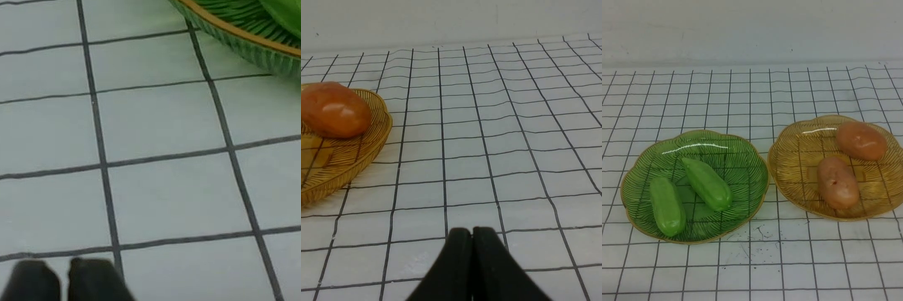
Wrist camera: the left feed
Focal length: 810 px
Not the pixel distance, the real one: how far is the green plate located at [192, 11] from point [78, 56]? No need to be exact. That's roughly 6cm.
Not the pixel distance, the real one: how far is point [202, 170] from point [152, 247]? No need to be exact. That's roughly 4cm.
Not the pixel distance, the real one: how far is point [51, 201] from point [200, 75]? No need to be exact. That's roughly 9cm.
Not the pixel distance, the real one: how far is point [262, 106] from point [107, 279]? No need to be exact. That's roughly 23cm.
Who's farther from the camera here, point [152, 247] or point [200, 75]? It would be point [200, 75].
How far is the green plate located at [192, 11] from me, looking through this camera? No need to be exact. The camera is 32cm from the green plate located at [192, 11].
